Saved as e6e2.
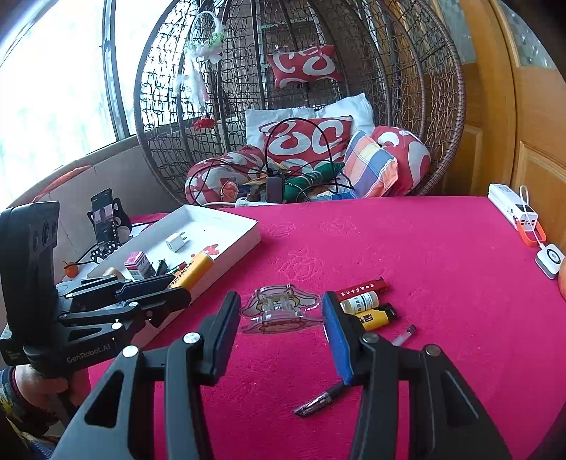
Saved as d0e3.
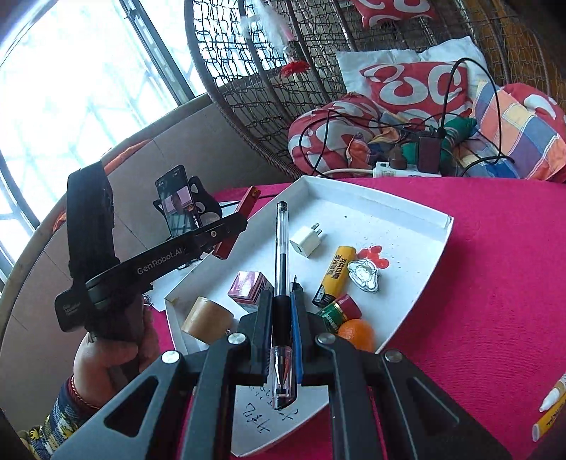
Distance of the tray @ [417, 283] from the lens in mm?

roughly 187 mm

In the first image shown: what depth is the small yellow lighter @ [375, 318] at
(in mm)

roughly 199 mm

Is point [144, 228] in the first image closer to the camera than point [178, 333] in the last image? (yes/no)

no

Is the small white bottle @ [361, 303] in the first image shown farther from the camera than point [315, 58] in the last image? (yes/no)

no

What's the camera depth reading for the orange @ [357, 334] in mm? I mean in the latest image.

roughly 149 mm

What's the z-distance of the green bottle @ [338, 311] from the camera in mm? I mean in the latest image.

roughly 181 mm

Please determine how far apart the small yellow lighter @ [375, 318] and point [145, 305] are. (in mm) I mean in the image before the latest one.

roughly 210 mm

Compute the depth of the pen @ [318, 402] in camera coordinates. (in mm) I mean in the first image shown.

roughly 148 mm

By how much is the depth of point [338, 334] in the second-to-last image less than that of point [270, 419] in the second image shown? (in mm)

72 mm

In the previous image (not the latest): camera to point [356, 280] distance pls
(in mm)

roughly 267 mm

